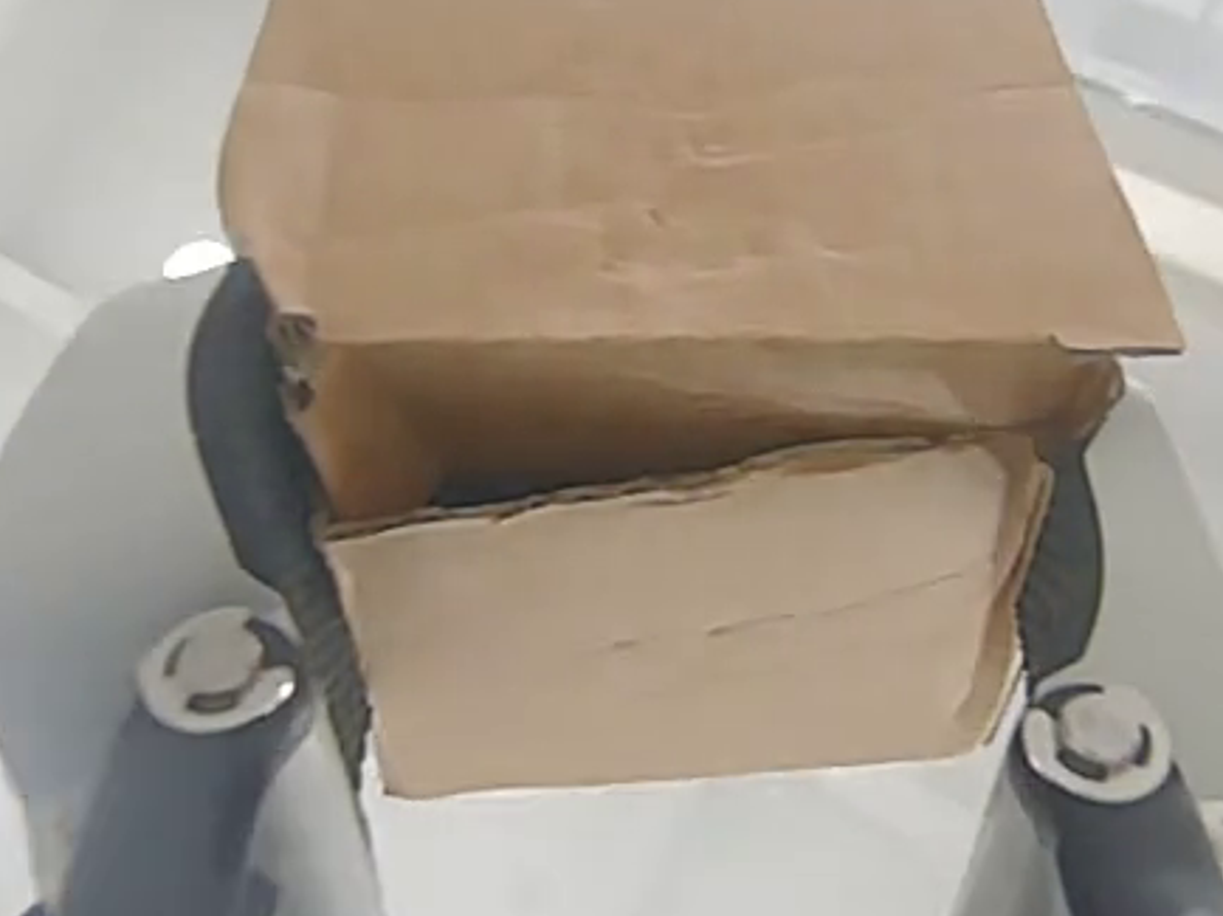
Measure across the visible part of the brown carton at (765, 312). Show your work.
Real size ≈ 7.2 cm
Edge pixels: (286, 343), (1158, 287)
Apparent size = √((1158 − 286)² + (343 − 287)²) = 874 px
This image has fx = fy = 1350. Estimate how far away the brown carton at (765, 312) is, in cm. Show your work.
Depth = focal length × real size ÷ apparent size = 1350 × 7.2 ÷ 874 = 11.1 cm
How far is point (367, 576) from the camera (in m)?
0.120
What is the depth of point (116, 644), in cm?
9.0
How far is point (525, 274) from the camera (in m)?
0.111
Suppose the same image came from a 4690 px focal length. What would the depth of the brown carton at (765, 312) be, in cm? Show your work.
Depth = focal length × real size ÷ apparent size = 4690 × 7.2 ÷ 874 = 38.6 cm
